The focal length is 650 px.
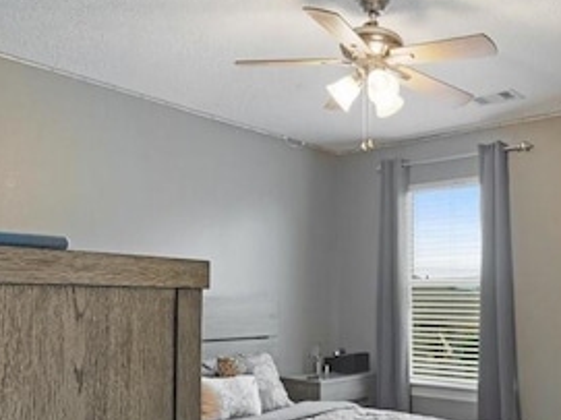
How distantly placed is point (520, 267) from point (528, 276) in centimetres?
8

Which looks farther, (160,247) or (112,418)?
(160,247)

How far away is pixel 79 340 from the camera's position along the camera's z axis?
73 centimetres

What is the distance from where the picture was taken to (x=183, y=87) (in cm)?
415

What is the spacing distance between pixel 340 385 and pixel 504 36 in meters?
2.73

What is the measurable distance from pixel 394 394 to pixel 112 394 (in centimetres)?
429

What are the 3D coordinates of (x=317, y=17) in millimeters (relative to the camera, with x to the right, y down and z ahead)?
(151, -686, 2474)

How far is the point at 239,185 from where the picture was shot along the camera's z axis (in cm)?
483

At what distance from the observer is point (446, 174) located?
15.7 ft

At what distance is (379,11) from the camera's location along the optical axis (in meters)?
2.86

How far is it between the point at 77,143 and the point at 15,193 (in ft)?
1.54

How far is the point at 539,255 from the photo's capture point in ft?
13.7

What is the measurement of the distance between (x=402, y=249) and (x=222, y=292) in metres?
1.40

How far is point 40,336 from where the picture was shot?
2.29 feet

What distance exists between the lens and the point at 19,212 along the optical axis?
3.77 m

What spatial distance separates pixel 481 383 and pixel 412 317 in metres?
0.82

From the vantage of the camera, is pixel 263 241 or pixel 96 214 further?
pixel 263 241

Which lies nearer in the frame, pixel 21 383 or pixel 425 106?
pixel 21 383

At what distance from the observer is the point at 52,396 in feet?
2.29

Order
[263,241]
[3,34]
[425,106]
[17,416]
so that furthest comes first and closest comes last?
1. [263,241]
2. [425,106]
3. [3,34]
4. [17,416]

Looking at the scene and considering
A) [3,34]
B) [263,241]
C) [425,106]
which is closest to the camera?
[3,34]

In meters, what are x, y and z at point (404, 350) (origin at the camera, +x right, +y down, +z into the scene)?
(0.95, 1.07, 4.77)

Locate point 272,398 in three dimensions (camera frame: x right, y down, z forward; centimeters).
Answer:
(-5, 117, 398)
